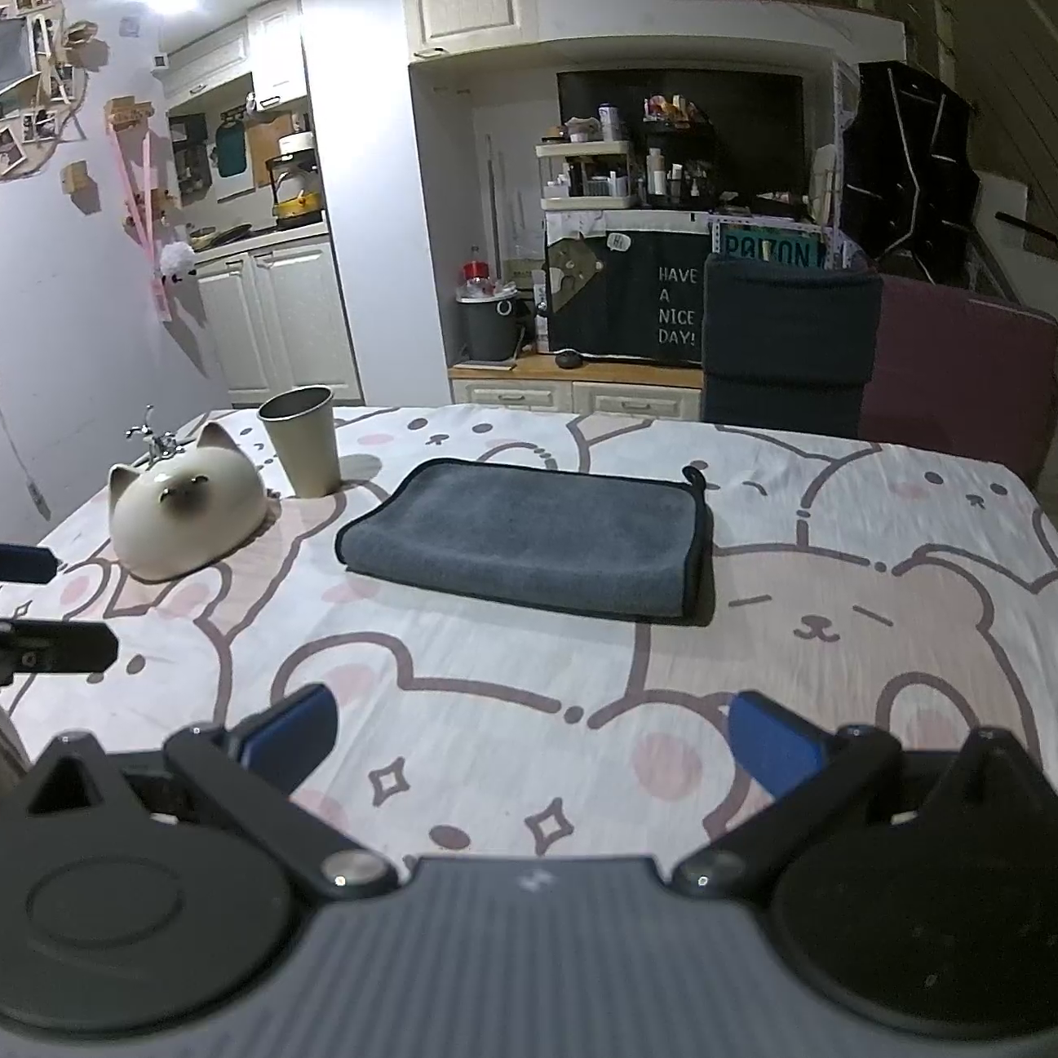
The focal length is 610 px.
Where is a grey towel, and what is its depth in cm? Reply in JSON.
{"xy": [495, 532], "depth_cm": 53.5}
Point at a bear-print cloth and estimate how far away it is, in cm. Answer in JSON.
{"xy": [894, 586], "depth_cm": 44.6}
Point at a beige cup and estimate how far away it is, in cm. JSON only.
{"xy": [300, 447], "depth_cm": 59.0}
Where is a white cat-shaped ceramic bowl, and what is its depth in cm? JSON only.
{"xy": [178, 513], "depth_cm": 51.1}
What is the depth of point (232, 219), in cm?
259.6
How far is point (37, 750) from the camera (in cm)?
36.0
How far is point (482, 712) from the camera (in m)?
0.39
